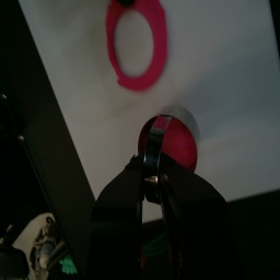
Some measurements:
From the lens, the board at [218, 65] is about 190 millimeters away.
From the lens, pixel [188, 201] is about 75 millimeters away.
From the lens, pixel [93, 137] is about 264 millimeters away.
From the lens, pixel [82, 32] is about 229 millimeters away.
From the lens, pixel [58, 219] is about 343 millimeters away.
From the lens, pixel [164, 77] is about 209 millimeters away.
